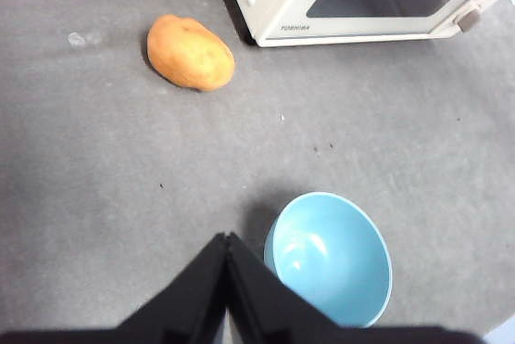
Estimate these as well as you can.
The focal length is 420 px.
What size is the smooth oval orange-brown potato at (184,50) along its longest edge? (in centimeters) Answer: Best guess, 9.3 cm.
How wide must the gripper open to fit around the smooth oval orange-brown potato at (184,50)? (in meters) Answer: It's about 0.064 m across.
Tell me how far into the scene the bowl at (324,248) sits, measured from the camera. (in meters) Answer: Its depth is about 0.416 m.
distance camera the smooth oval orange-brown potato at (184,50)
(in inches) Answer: 16.1 in from the camera.
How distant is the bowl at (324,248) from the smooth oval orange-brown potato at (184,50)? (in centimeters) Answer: 23.8 cm
